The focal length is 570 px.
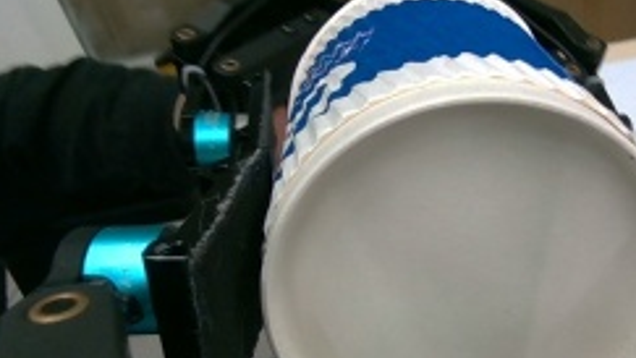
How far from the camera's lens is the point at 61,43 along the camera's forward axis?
2465 mm

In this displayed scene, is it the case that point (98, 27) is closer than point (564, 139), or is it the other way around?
point (564, 139)

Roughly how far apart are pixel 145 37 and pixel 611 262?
2.82m

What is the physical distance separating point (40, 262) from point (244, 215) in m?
0.40

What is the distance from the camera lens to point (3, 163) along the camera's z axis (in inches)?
14.49

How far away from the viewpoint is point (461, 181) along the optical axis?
74 millimetres

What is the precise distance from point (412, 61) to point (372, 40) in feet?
0.05

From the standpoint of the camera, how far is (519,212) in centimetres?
7.4

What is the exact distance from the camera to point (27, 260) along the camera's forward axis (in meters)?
0.43

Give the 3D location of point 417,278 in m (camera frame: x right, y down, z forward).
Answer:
(0.014, 0.014, 0.079)

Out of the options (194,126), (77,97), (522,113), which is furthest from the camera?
(77,97)

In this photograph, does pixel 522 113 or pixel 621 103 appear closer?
pixel 522 113

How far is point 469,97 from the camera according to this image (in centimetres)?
6.8

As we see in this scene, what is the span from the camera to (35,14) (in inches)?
92.18

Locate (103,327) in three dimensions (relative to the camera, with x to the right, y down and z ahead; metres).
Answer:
(-0.025, 0.018, 0.070)

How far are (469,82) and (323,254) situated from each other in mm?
30

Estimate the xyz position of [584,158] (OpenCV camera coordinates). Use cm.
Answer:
(3.6, -0.3, 7.2)

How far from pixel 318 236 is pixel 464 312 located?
24mm

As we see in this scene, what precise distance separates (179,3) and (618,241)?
274.2 cm

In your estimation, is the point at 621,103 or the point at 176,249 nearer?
the point at 176,249

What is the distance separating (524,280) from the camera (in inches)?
3.05

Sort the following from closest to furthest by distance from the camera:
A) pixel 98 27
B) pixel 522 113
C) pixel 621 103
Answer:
pixel 522 113, pixel 621 103, pixel 98 27

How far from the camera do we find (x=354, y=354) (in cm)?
8.4
